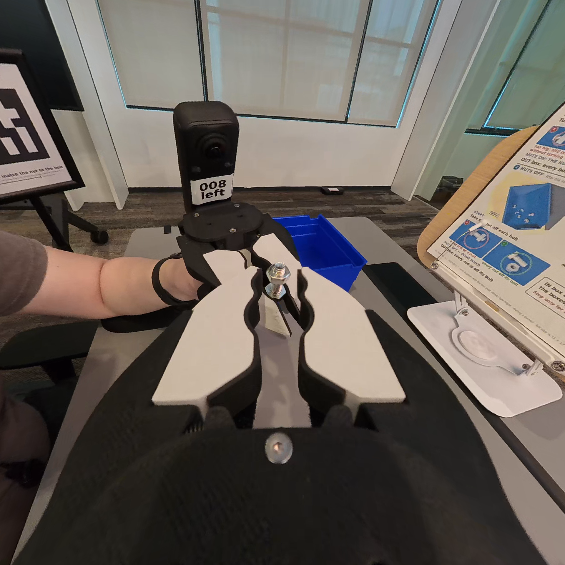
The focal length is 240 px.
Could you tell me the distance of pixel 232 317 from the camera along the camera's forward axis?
0.092 meters

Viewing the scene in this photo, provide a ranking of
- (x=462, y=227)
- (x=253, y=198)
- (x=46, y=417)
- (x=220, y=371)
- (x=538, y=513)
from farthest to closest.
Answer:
(x=253, y=198), (x=46, y=417), (x=462, y=227), (x=538, y=513), (x=220, y=371)

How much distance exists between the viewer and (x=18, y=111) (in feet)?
1.903

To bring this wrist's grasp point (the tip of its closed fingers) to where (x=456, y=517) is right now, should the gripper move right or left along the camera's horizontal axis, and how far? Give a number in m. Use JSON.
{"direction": "right", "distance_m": 0.031}

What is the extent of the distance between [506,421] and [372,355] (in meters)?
0.456

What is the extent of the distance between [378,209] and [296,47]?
180.4 centimetres

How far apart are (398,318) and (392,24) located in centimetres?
329.8

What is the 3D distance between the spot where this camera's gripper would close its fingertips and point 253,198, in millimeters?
2795

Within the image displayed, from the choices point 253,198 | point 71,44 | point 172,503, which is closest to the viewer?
point 172,503

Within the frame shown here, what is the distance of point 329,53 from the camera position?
233.5 centimetres

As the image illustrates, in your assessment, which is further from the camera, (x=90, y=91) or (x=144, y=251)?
(x=90, y=91)

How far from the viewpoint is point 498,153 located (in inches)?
14.35

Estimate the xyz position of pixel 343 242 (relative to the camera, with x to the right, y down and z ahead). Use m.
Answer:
(0.135, -0.088, 0.521)

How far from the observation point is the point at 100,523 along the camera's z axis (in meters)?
0.041

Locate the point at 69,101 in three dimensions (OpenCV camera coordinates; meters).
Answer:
(-0.870, -0.743, 0.970)

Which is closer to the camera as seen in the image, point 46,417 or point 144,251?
point 46,417

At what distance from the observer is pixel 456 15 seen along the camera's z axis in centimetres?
234.7

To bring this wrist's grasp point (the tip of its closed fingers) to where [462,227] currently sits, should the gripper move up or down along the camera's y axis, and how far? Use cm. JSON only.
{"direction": "up", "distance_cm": 8.4}

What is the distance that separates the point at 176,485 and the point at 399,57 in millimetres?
3693

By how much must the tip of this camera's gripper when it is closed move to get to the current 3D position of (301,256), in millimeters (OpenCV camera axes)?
(51, -63, 483)

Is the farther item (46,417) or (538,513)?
(46,417)

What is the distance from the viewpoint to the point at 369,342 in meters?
0.081

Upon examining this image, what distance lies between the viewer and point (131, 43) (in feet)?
6.345

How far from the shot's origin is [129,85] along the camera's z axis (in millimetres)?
2080

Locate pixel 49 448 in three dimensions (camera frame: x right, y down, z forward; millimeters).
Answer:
(-376, 268, 383)

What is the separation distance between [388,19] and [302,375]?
11.651 ft

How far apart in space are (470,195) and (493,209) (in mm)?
48
